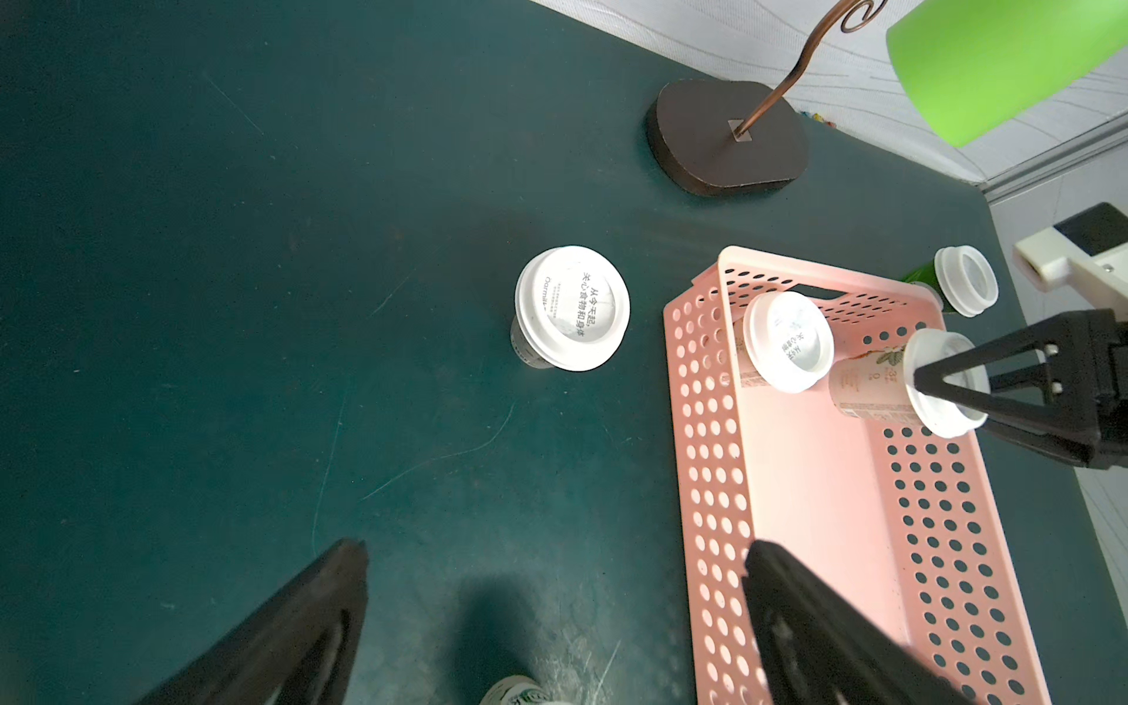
Question: Does the pink basket or the white-lidded yogurt cup at [570, 297] sit farther from the camera?
Answer: the pink basket

Question: What's the grasp width for the white-lidded yogurt cup at [570, 297], in cm?
Answer: 7.0 centimeters

